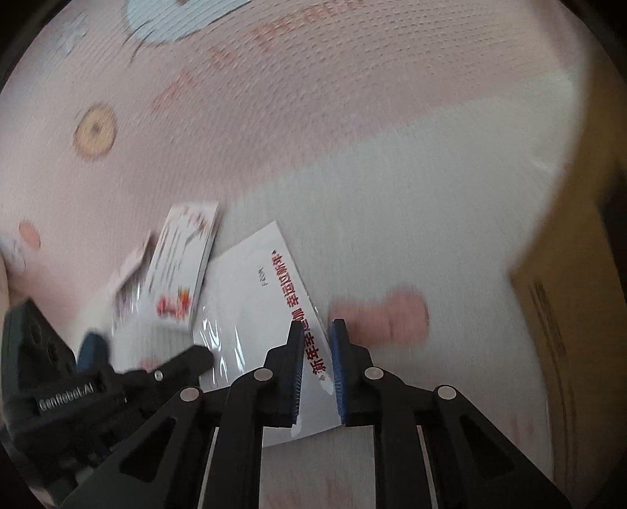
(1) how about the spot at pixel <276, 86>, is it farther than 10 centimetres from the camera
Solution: yes
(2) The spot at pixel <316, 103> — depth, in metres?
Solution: 0.175 metres
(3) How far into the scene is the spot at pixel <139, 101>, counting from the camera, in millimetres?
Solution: 145 millimetres
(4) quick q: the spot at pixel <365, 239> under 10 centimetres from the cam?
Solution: no
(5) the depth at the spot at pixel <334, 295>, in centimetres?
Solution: 14.0 centimetres
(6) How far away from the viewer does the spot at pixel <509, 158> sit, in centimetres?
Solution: 12.6 centimetres
